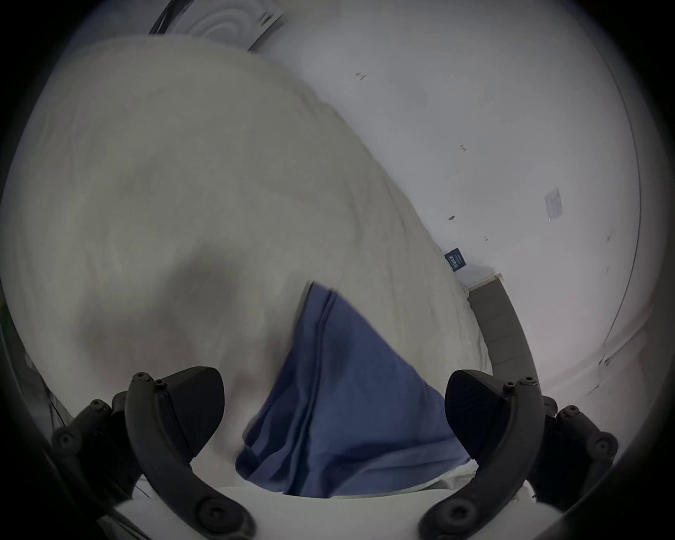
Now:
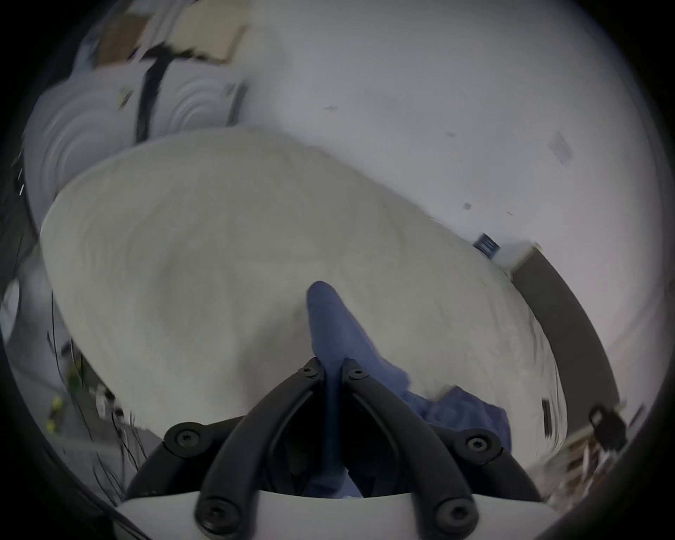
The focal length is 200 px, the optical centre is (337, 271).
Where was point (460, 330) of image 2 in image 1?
[440, 333]
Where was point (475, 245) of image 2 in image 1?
[446, 255]
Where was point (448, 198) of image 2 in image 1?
[437, 204]
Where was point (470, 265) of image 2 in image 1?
[445, 273]
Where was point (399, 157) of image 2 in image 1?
[408, 149]
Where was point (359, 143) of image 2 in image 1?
[374, 120]
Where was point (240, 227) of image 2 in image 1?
[254, 145]
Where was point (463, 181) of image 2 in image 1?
[457, 194]
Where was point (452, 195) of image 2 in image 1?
[442, 203]
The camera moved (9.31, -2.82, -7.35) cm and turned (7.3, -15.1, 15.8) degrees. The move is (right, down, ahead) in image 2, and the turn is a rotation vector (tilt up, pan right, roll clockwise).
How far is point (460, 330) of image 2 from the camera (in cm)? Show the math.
Same point in image 1: (440, 333)
Lens distortion: too large to triangulate
Estimated depth: about 38.5 cm
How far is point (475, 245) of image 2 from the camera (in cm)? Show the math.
Same point in image 1: (446, 255)
Lens distortion: too large to triangulate
Estimated depth: about 111.9 cm
